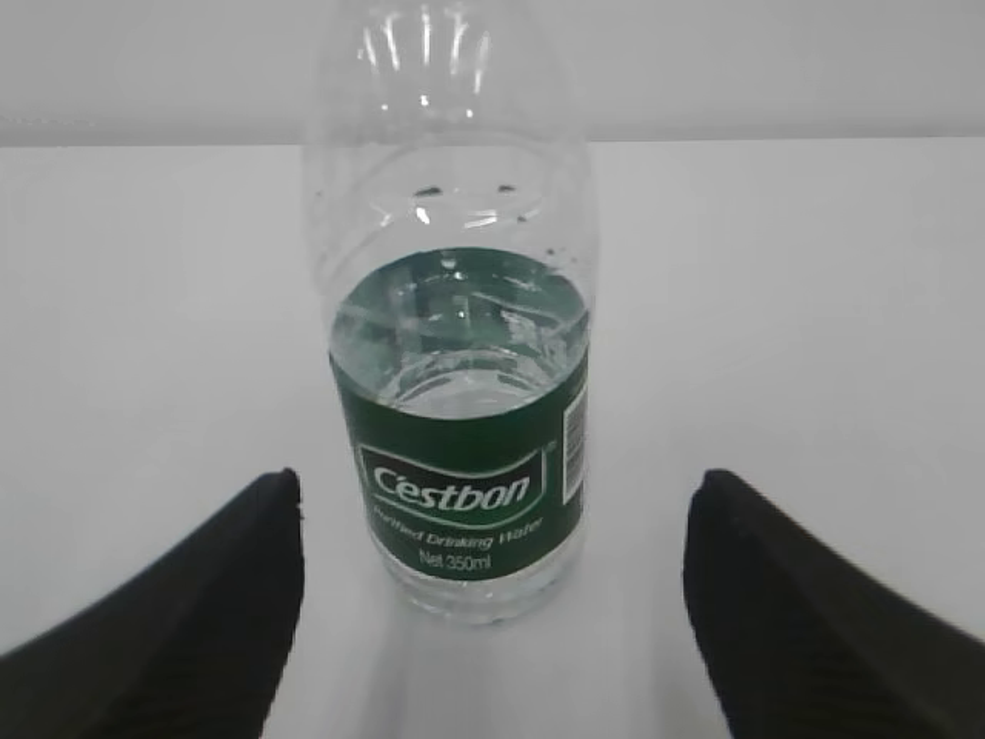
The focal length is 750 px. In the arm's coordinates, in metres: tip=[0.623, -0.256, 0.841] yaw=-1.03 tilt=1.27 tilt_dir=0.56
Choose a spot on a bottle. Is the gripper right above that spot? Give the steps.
Bottle: at (456, 462)
Going straight down, the gripper lands at: (502, 718)
Offset right in the image ~ -0.007 m
Offset up in the image ~ 0.025 m
Image right, in the arm's axes = (cos(yaw), sin(yaw)) = (cos(-1.03), sin(-1.03)) = (0.515, -0.857)
Image up, in the arm's axes = (-sin(yaw), cos(yaw)) = (0.857, 0.515)
Move = offset right * image right + offset up * image up = -0.007 * (0.515, -0.857) + 0.025 * (0.857, 0.515) = (0.018, 0.019) m
Goal = tip + move = (0.623, -0.256) + (0.018, 0.019) = (0.641, -0.237) m
Distance to move = sqrt(0.018**2 + 0.019**2) = 0.026 m
Lined up (within 0.02 m)? 0.026 >= 0.02, so no
